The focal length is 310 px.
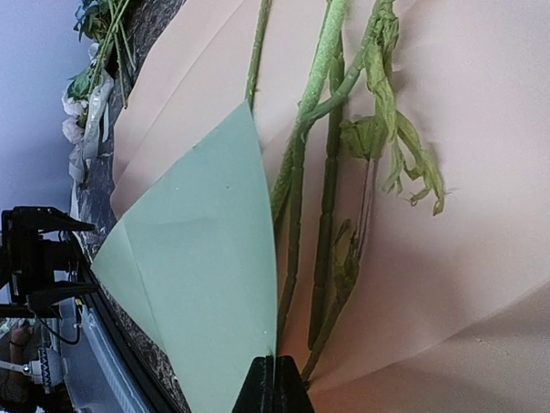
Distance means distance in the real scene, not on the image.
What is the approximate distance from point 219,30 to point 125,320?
32.0 centimetres

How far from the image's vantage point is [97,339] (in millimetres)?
394

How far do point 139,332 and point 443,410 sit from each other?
0.942 ft

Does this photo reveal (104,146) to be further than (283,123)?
Yes

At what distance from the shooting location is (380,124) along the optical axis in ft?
0.395

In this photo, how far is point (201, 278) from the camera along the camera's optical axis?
0.172 metres

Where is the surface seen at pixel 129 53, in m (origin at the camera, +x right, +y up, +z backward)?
(-0.217, 0.230, -0.395)

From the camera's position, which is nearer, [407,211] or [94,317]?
[407,211]

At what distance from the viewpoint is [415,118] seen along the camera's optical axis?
0.383 feet

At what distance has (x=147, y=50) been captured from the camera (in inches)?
14.52

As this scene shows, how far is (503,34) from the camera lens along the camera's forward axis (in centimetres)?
8.9

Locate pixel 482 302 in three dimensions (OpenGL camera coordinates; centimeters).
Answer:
(7.4, -3.4, -9.1)

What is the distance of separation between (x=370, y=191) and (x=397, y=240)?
24 mm

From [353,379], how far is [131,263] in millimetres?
184

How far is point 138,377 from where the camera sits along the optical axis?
28.5 centimetres

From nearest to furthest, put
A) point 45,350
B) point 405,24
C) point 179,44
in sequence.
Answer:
1. point 405,24
2. point 179,44
3. point 45,350

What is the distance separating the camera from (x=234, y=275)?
0.157 metres

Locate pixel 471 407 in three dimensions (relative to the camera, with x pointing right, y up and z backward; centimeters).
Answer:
(7.5, -7.5, -8.5)

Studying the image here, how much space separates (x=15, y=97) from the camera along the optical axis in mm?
557

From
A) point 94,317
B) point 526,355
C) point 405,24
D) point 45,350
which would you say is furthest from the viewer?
point 45,350

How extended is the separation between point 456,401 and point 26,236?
363 millimetres

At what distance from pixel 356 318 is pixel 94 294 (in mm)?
448
